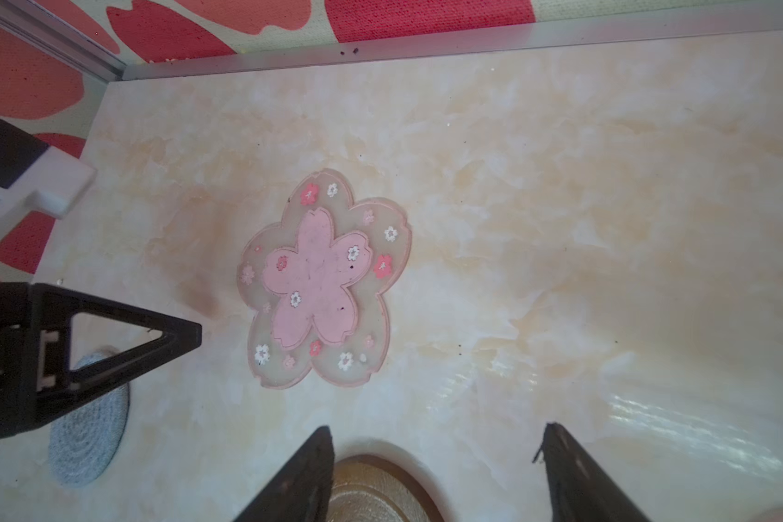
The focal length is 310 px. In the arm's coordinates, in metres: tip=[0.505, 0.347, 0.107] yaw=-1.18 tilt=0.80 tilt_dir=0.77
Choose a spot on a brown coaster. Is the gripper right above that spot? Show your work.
Brown coaster: at (385, 519)
Where the gripper would land: (489, 402)
Offset right in the picture ≈ -0.058 m
Offset up in the picture ≈ -0.057 m
Picture right, in the arm's axes = (cos(yaw), sin(yaw)) = (cos(-1.18), sin(-1.18)) = (0.381, -0.925)
Picture up, in the arm's axes = (-sin(yaw), cos(yaw)) = (0.925, 0.381)
Move = offset right × picture right + offset up × picture up = -0.058 × (0.381, -0.925) + (-0.057) × (0.925, 0.381) = (-0.075, 0.032) m
New position = tip + move = (0.505, 0.347) + (-0.075, 0.032) = (0.430, 0.379) m
Distance to move = √((-0.075)² + 0.032²) = 0.082 m
Lined up (within 0.02 m)? 0.082 ≥ 0.02, so no
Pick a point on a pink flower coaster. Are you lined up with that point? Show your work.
Pink flower coaster: at (320, 264)
Where the gripper would land: (489, 402)
Offset right in the picture ≈ -0.123 m
Offset up in the picture ≈ 0.085 m
Picture right, in the arm's axes = (cos(yaw), sin(yaw)) = (cos(-1.18), sin(-1.18)) = (0.381, -0.925)
Picture up, in the arm's axes = (-sin(yaw), cos(yaw)) = (0.925, 0.381)
Move = offset right × picture right + offset up × picture up = -0.123 × (0.381, -0.925) + 0.085 × (0.925, 0.381) = (0.032, 0.146) m
New position = tip + move = (0.505, 0.347) + (0.032, 0.146) = (0.537, 0.493) m
Distance to move = √(0.032² + 0.146²) = 0.149 m
Lined up (within 0.02 m)? 0.149 ≥ 0.02, so no
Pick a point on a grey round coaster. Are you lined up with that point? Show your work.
Grey round coaster: at (86, 432)
Where the gripper would land: (489, 402)
Offset right in the picture ≈ -0.361 m
Offset up in the picture ≈ -0.038 m
Picture right, in the arm's axes = (cos(yaw), sin(yaw)) = (cos(-1.18), sin(-1.18)) = (0.381, -0.925)
Picture up, in the arm's axes = (-sin(yaw), cos(yaw)) = (0.925, 0.381)
Move = offset right × picture right + offset up × picture up = -0.361 × (0.381, -0.925) + (-0.038) × (0.925, 0.381) = (-0.173, 0.319) m
New position = tip + move = (0.505, 0.347) + (-0.173, 0.319) = (0.332, 0.666) m
Distance to move = √((-0.173)² + 0.319²) = 0.363 m
Lined up (within 0.02 m)? 0.363 ≥ 0.02, so no
